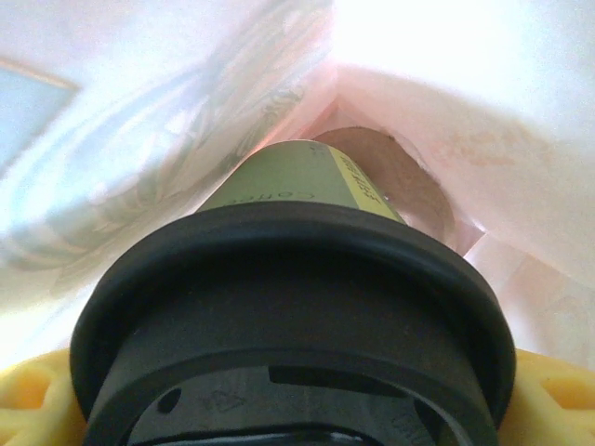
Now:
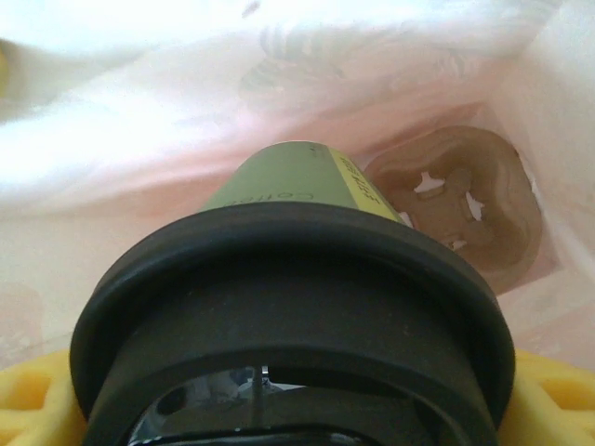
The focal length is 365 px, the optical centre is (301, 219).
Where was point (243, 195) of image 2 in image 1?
moved
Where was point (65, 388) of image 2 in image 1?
on the gripper
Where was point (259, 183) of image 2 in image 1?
moved
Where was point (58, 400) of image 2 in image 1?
on the gripper
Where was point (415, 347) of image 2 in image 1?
on the gripper
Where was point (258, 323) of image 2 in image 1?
on the gripper
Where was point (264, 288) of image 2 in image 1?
on the gripper
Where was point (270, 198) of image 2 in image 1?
moved
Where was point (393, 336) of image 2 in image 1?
on the gripper
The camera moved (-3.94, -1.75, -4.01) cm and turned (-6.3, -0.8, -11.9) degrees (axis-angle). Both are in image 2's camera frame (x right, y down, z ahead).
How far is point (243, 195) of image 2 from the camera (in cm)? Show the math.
In image 1: it moved, so can't triangulate
Depth by eye ≈ 7.9 cm
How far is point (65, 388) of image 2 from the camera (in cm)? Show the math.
In image 1: it moves with the camera, so can't triangulate
Depth by eye ≈ 6.5 cm
